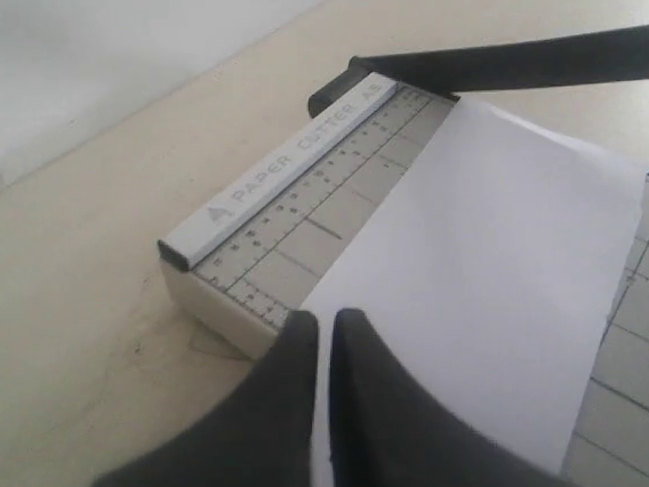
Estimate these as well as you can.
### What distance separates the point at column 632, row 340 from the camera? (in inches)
8.4 inches

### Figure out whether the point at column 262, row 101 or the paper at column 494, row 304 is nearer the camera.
The paper at column 494, row 304

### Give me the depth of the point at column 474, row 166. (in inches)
11.1 inches

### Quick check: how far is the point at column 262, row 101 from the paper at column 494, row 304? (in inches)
9.0 inches

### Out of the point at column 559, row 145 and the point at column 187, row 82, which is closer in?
The point at column 559, row 145

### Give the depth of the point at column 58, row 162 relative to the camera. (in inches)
13.7 inches

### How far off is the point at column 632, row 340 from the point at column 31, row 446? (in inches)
9.3 inches

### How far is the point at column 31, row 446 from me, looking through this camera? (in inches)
9.0 inches

